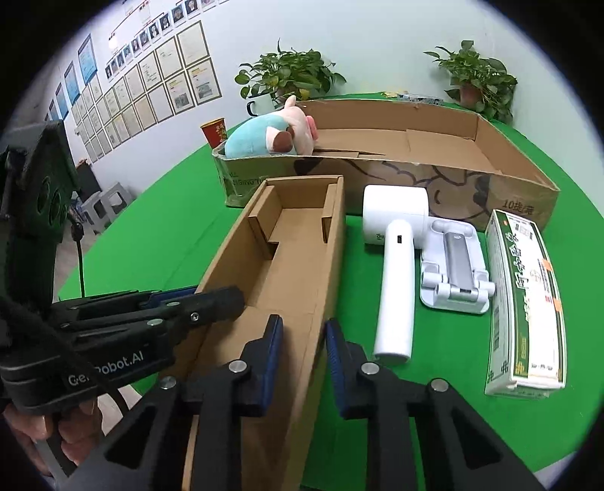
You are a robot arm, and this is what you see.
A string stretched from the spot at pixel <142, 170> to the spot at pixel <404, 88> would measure 249 centimeters.
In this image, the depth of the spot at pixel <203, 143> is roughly 155 centimeters.
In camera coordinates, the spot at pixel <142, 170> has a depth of 191 centimeters.
